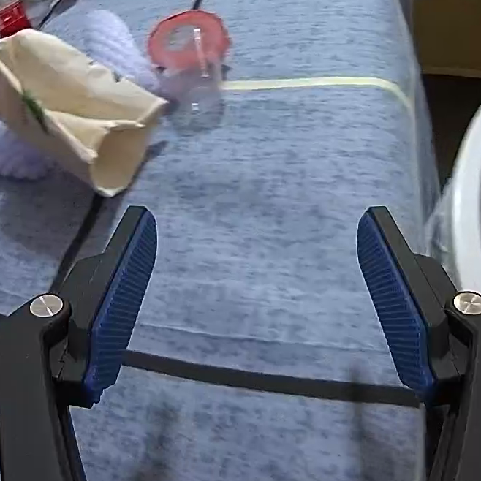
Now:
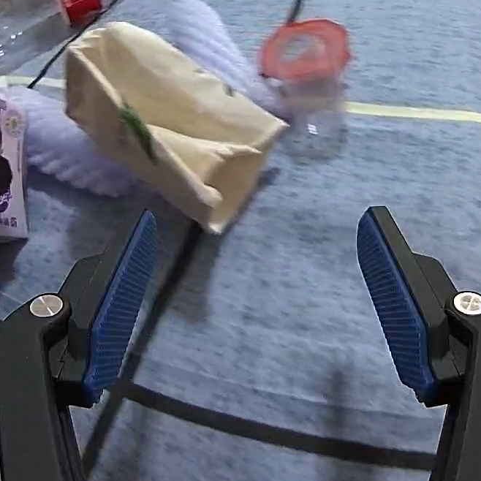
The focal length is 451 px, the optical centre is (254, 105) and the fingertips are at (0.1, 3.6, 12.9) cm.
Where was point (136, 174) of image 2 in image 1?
[49, 156]
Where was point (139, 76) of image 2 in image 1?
[41, 71]
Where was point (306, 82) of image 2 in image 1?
[187, 66]
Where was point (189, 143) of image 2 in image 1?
[82, 122]
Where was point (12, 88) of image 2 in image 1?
out of view
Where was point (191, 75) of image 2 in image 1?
[85, 67]
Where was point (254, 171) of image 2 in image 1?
[142, 144]
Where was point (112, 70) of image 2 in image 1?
[20, 68]
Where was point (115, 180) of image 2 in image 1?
[33, 164]
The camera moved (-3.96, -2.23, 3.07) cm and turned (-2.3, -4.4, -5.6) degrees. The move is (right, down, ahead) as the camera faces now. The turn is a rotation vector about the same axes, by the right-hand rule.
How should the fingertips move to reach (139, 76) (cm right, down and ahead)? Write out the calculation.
Match in image 1: (41, 71)
Lens distortion: too large to triangulate
Depth by eye ~ 17.6 cm
Right of the camera = (x - centre x) * depth / focal length = (139 - 254) * 17.6 / 451 = -4.5 cm
Down from the camera = (y - centre y) * depth / focal length = (76 - 105) * 17.6 / 451 = -1.1 cm
From the fingertips = (right, down, depth) - fingertips = (-4.5, -1.1, 17.6) - (0.1, 3.6, 12.9) = (-4.6, -4.7, 4.7) cm
Would the fingertips close on that exact spot? no
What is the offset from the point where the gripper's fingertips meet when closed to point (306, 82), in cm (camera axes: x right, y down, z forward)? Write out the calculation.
Match in image 1: (187, 66)
Lens distortion: small
Corrected for the turn = (187, 66) rotated by (2.3, 4.4, 5.6) degrees = (227, 43)
Shift in x = 227 - 306 = -79 px
Pixels from centre = 227 - 254 = -27 px
Depth = (focal length * move right - pixels from centre * move ahead) / shift = (451 * (-3.96) - (-27) * 3.07) / (-79) = (-1785.96 - (-82.89)) / (-79) = -1703.07 / (-79) = 21.6 cm
Right of the camera = (x - centre x) * depth / focal length = (306 - 254) * 21.6 / 451 = 2.5 cm
Down from the camera = (y - centre y) * depth / focal length = (82 - 105) * 21.6 / 451 = -1.1 cm
From the fingertips = (right, down, depth) - fingertips = (2.5, -1.1, 21.6) - (0.1, 3.6, 12.9) = (2.4, -4.7, 8.7) cm
Would the fingertips close on that exact spot? no
